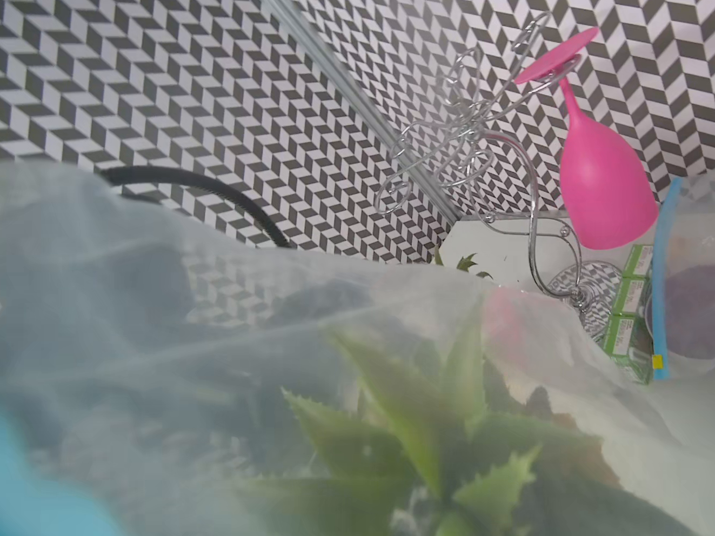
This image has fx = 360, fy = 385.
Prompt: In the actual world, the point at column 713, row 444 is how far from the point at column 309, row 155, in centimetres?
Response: 75.8 cm

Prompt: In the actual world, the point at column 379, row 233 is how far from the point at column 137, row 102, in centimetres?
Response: 48.3 cm

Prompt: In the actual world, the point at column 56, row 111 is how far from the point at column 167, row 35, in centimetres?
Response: 19.2 cm

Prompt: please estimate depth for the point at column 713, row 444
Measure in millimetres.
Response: 269 mm

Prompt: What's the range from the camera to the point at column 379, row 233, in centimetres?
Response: 87.8 cm

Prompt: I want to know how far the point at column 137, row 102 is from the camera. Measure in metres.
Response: 0.668 m

